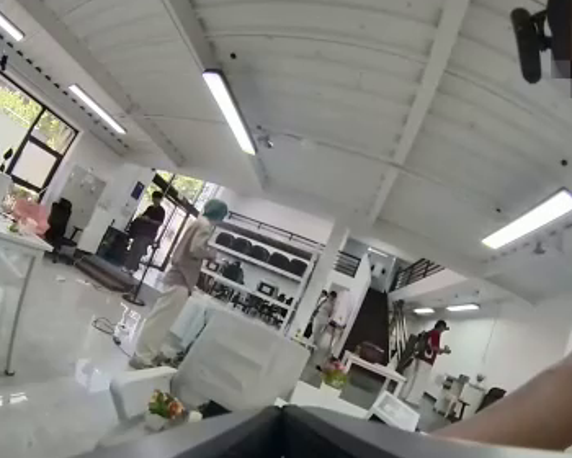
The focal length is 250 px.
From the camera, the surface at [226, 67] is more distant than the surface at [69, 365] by 1.24 m.
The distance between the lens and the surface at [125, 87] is 3.16 m.
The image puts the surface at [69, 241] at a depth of 3.91 m.
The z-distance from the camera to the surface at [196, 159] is 4.81 m.
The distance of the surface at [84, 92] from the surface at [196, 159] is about 2.33 m.
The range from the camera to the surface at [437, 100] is 1.83 m.
